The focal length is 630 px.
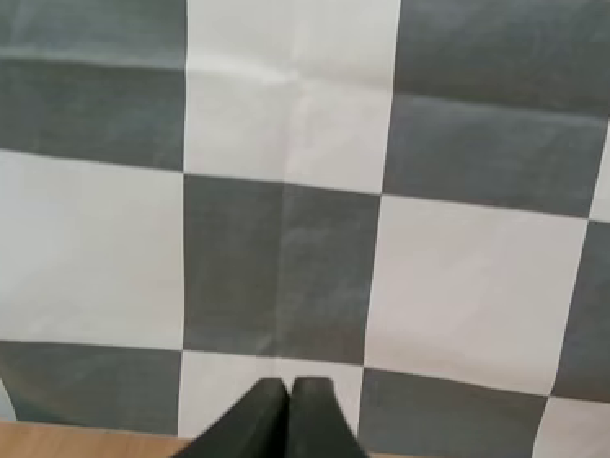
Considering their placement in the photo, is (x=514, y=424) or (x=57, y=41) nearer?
(x=57, y=41)

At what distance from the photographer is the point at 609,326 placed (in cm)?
47.8

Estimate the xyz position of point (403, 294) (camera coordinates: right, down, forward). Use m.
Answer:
(0.080, 0.053, 0.508)

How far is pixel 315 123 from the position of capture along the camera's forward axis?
18.86 inches

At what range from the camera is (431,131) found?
46.2 cm

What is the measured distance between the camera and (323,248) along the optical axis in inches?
20.05

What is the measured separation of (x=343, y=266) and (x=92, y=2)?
0.890ft

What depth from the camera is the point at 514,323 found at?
19.50 inches

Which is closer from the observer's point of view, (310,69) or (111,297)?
(310,69)

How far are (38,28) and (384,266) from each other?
0.31 m

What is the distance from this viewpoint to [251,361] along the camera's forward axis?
551mm

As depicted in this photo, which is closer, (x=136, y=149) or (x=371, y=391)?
(x=136, y=149)

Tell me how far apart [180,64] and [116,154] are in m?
0.09

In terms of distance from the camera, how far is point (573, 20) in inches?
16.11

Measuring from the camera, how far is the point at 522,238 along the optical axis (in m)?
0.47

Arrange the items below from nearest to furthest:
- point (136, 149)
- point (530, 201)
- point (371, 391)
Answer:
1. point (530, 201)
2. point (136, 149)
3. point (371, 391)

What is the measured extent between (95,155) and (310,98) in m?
0.18

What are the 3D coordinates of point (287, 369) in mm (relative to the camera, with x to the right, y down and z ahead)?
(-14, 121, 549)

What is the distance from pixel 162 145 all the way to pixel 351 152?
14.7cm

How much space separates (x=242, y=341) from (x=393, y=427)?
153mm

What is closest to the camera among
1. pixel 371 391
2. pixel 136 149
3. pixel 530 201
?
pixel 530 201

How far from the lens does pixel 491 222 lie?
1.556 ft

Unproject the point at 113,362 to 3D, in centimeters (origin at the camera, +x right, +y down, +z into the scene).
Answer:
(-16.3, 11.5, 55.8)
